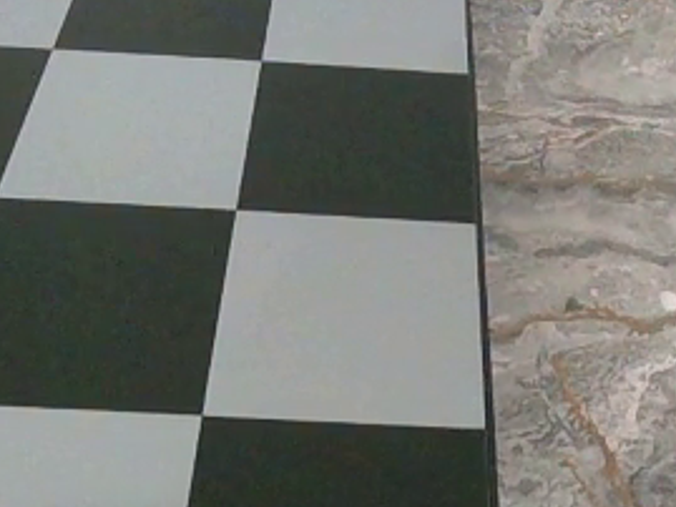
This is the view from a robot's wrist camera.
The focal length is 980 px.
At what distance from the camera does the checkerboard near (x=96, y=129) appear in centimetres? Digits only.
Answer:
17.6
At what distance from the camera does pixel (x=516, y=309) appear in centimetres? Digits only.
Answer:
20.1
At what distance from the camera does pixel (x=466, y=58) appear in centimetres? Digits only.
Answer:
19.1
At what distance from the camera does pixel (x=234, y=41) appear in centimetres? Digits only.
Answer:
19.4
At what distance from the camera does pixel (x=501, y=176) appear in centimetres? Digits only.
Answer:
22.8
